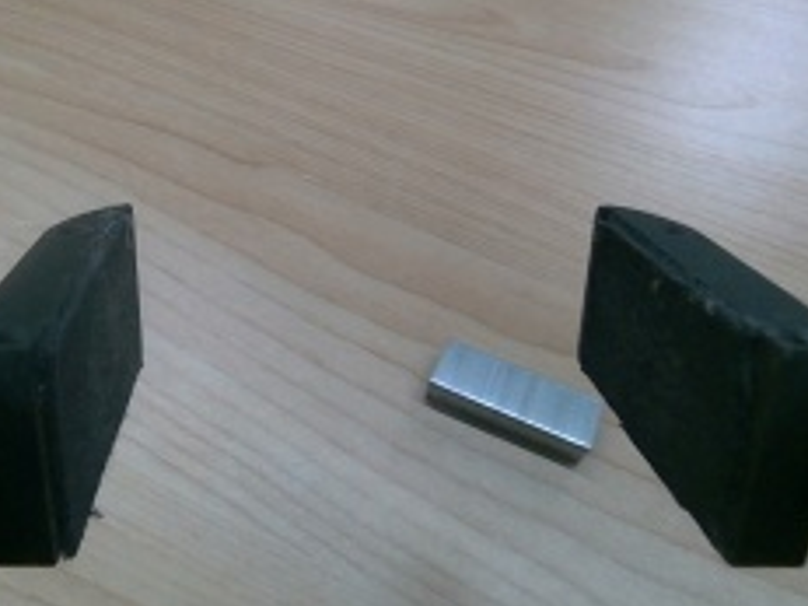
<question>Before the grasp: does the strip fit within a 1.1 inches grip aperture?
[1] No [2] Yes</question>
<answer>[2] Yes</answer>
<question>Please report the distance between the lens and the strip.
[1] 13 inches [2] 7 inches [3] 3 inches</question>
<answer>[2] 7 inches</answer>
